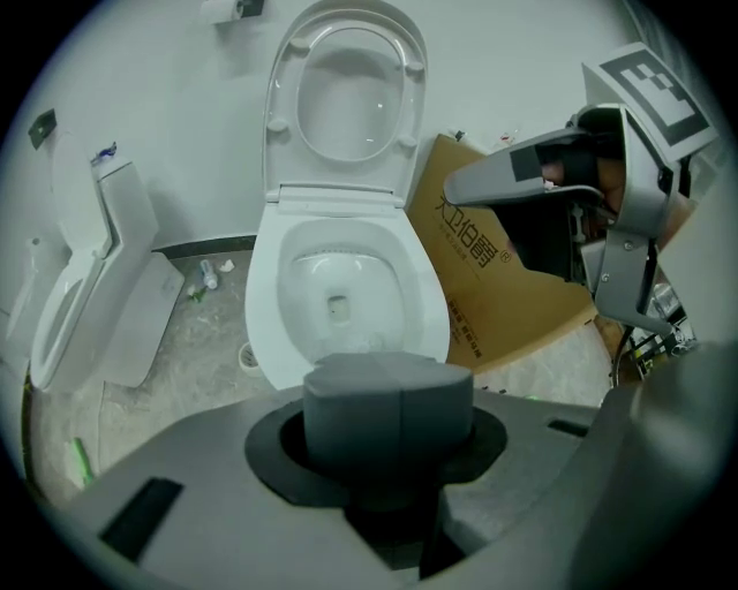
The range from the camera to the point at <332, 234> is 17.2 inches.
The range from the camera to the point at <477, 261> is 19.3 inches.
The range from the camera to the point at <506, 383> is 25.9 inches.
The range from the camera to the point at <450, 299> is 24.7 inches.
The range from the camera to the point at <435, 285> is 12.7 inches.
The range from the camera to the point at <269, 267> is 10.6 inches.
